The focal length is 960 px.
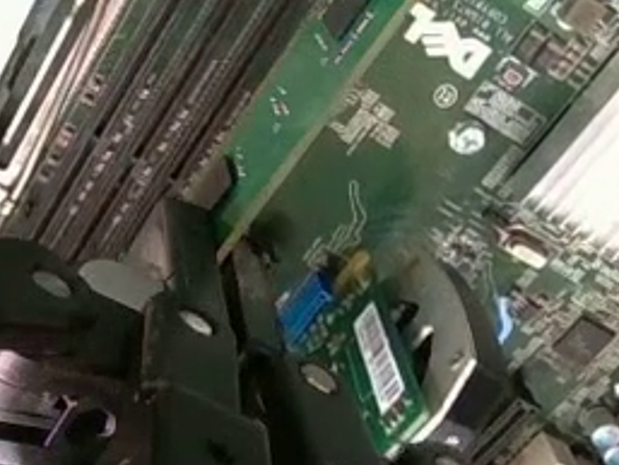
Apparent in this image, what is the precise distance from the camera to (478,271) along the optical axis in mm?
247

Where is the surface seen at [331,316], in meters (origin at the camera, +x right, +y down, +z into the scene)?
(0.005, 0.020, 0.228)

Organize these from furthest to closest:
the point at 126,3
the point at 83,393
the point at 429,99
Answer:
1. the point at 429,99
2. the point at 126,3
3. the point at 83,393

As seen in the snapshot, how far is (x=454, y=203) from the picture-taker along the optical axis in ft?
0.78

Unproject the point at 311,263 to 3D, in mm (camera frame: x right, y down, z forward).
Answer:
(0, 8, 242)

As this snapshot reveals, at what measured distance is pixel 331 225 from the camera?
238 mm

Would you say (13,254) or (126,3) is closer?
(13,254)

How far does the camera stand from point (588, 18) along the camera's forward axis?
0.22 meters

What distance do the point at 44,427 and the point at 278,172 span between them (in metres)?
0.07

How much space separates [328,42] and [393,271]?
0.07 metres

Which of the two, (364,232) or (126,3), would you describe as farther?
(364,232)

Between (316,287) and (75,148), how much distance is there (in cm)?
6.7

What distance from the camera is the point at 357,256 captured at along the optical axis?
0.773 ft

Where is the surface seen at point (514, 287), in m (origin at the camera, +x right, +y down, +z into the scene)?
(0.050, 0.014, 0.250)

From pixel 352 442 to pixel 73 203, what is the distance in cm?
12.2

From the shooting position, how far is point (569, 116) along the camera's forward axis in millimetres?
227

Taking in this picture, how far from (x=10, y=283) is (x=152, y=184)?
113mm

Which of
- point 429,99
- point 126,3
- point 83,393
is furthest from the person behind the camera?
point 429,99

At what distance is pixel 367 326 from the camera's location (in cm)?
21.1

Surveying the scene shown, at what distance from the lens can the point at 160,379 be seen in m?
0.11

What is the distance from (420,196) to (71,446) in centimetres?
14.2

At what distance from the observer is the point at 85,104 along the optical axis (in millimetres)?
214

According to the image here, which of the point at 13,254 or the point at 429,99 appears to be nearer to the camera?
the point at 13,254
